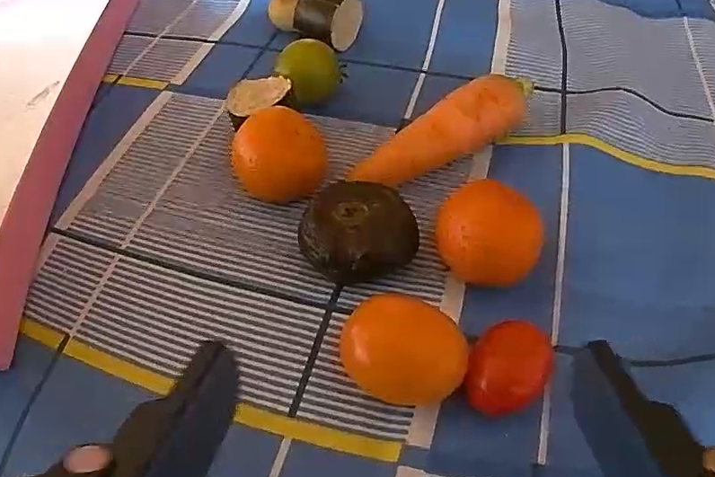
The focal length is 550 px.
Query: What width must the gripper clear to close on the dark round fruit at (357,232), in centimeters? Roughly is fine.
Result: 4 cm.
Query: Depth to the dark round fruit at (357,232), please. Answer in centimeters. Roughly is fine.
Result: 19 cm.
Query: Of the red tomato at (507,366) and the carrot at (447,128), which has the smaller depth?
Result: The red tomato.
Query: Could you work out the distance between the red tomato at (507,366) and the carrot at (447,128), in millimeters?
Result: 108 mm.
